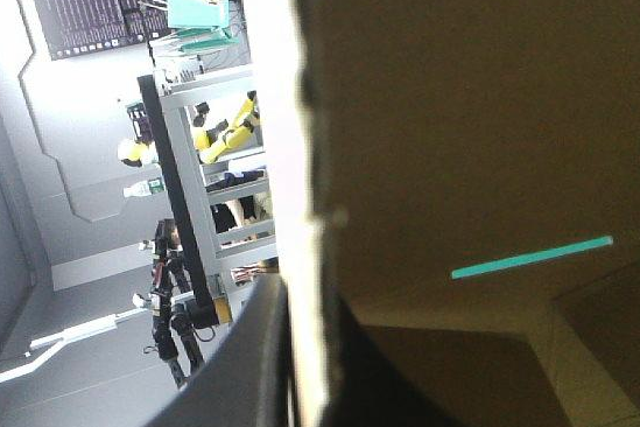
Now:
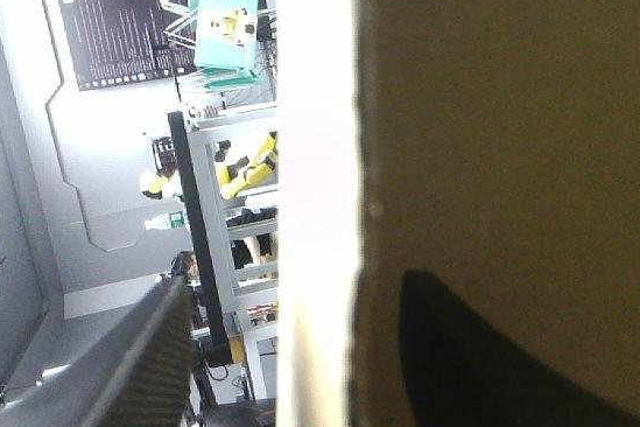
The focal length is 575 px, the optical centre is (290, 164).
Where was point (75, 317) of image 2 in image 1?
[64, 289]
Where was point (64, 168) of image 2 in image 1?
[42, 140]
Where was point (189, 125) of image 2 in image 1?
[162, 89]
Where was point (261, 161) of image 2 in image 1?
[240, 124]
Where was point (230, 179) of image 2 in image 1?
[210, 143]
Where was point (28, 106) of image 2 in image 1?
[1, 78]
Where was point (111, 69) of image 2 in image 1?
[83, 36]
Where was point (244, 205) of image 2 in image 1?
[226, 170]
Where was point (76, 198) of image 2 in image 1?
[56, 170]
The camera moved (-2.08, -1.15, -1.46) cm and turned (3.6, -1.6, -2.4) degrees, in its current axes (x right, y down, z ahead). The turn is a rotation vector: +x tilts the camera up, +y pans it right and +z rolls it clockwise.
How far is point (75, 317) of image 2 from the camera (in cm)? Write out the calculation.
Same point in image 1: (64, 289)
Lens distortion: small
Without the rotation = (64, 289) rotated by (-3.6, 1.6, 2.4) degrees = (73, 316)
Shift in x = 73 - 75 = -2 px, too small to triangulate
Depth: about 538.2 cm
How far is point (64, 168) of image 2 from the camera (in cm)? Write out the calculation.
Same point in image 1: (42, 140)
Lens distortion: small
Without the rotation = (42, 140) rotated by (-3.6, 1.6, 2.4) degrees = (62, 166)
Shift in x = 62 - 64 = -2 px, too small to triangulate
Depth: about 524.5 cm
